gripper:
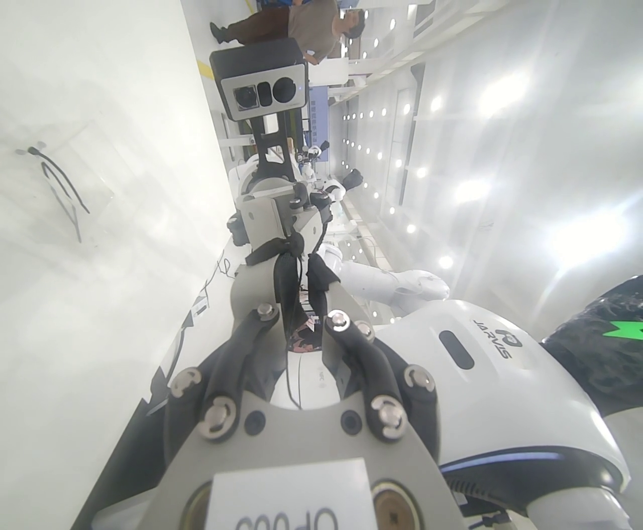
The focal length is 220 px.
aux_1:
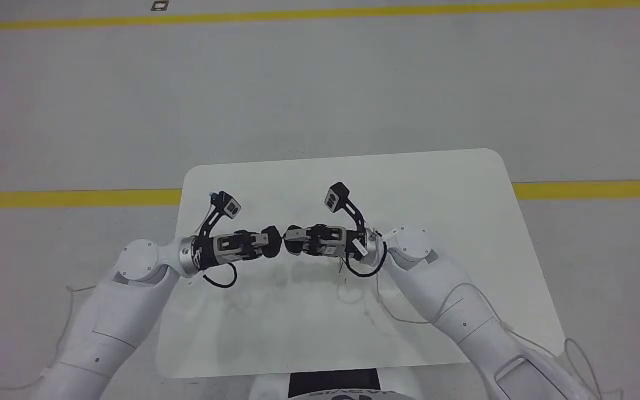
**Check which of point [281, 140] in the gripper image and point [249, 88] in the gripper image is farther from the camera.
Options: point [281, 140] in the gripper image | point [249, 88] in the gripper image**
point [281, 140] in the gripper image

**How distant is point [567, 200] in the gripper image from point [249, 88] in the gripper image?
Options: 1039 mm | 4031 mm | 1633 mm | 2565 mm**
4031 mm

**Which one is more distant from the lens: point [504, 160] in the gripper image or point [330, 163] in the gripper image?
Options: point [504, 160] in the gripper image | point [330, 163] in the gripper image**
point [330, 163] in the gripper image

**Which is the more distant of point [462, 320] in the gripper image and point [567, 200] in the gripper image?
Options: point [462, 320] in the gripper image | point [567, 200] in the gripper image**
point [567, 200] in the gripper image

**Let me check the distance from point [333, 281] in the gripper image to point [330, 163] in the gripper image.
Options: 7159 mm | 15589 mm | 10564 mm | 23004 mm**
7159 mm

